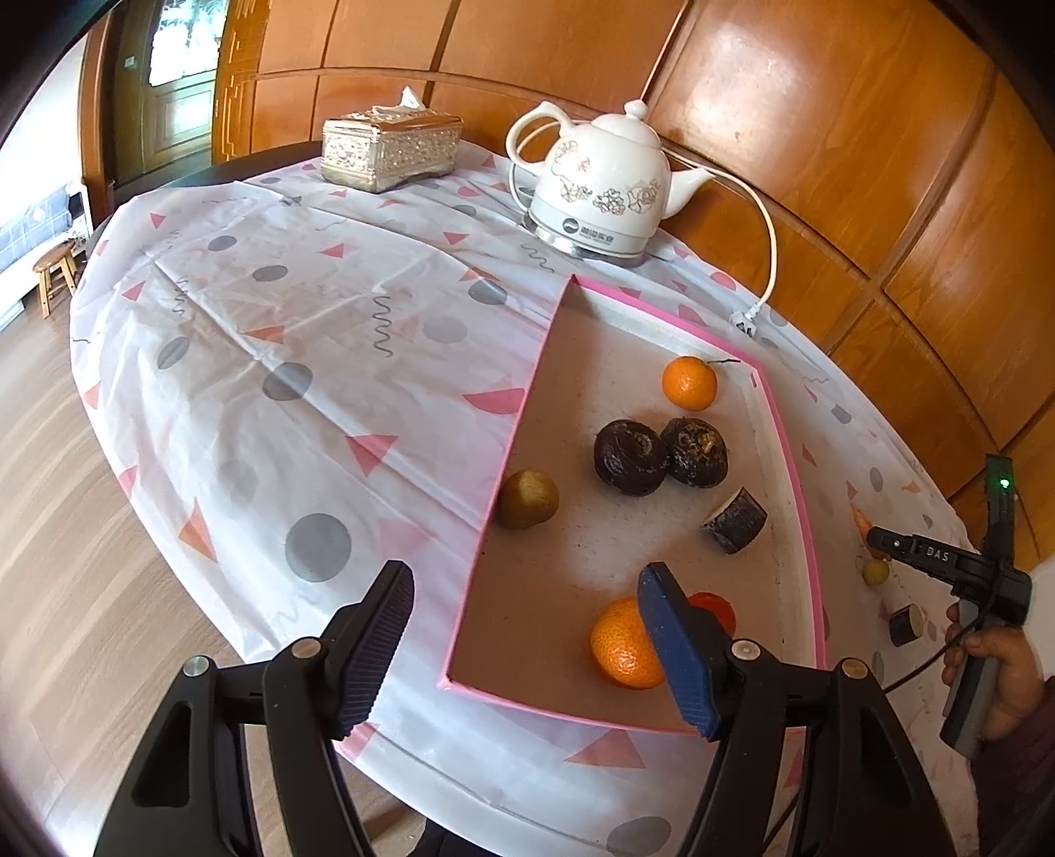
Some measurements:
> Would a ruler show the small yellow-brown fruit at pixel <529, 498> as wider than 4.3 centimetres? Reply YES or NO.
NO.
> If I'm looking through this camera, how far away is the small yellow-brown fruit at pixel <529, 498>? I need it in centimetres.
16.7 centimetres.
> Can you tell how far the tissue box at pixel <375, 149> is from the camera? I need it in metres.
0.348 metres.
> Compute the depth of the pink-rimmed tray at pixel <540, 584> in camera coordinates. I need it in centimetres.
17.0 centimetres.
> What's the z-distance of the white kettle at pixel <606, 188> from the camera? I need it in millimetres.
335 millimetres.
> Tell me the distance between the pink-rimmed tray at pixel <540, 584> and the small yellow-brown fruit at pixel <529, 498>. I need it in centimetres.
3.8 centimetres.
